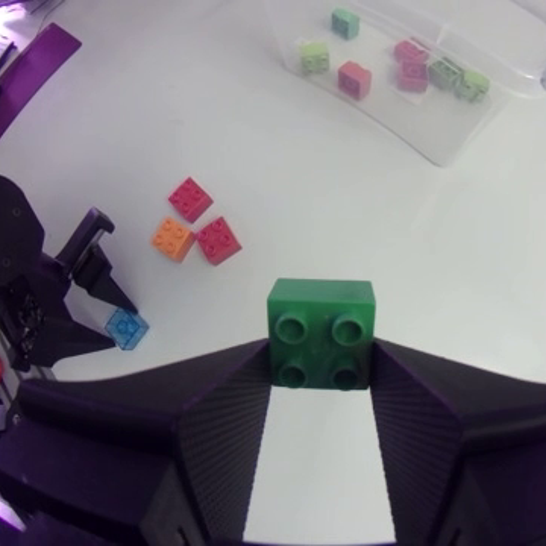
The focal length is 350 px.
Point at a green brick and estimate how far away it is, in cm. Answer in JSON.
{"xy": [325, 329], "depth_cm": 9.4}
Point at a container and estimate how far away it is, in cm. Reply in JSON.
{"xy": [519, 69], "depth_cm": 15.6}
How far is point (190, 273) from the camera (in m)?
0.31
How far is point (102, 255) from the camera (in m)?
0.24
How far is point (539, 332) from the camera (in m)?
0.29
